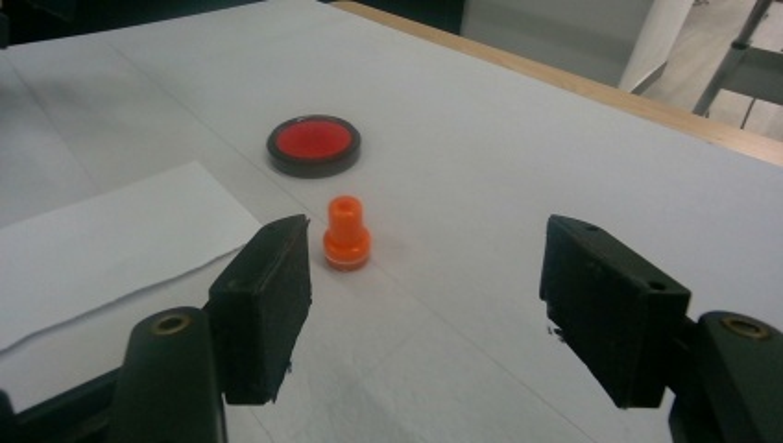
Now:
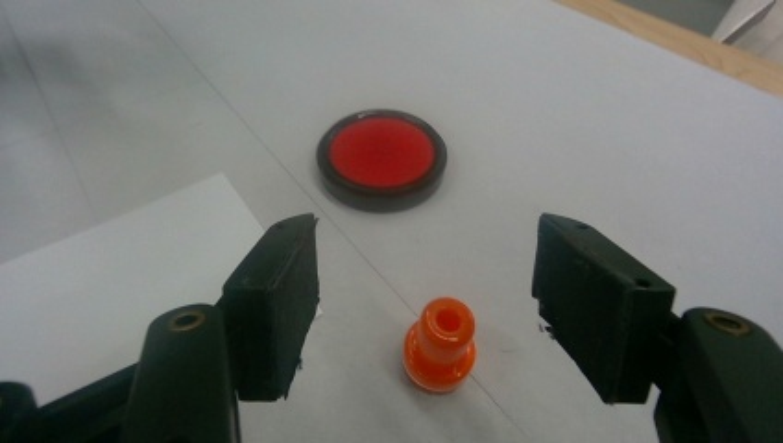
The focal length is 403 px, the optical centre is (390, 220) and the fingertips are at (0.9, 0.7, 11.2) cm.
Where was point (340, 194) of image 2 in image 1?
[287, 169]
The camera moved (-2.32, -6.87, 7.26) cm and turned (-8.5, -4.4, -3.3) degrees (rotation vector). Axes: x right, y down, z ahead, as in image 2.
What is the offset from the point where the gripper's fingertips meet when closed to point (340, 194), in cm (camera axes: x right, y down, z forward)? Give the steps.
Same point in image 1: (287, 169)
Lens distortion: small
Without the rotation = (287, 169) rotated by (8.5, 4.4, 3.3) degrees = (322, 103)
Parallax in y = 103 - 194 = -91 px
Pixels from centre = 103 - 220 = -117 px
Depth = (focal length * move down - pixels from centre * move ahead) / parallax = (403 * (-6.87) - (-117) * 7.26) / (-91) = (-2768.61 - (-849.42)) / (-91) = -1919.19 / (-91) = 21.1 cm
Right of the camera = (x - centre x) * depth / focal length = (340 - 390) * 21.1 / 403 = -2.6 cm
Down from the camera = (y - centre y) * depth / focal length = (194 - 220) * 21.1 / 403 = -1.4 cm
Offset = (right, down, depth) - fingertips = (-2.6, -1.4, 21.1) - (0.9, 0.7, 11.2) = (-3.5, -2.1, 9.9) cm
Between the fingers? no
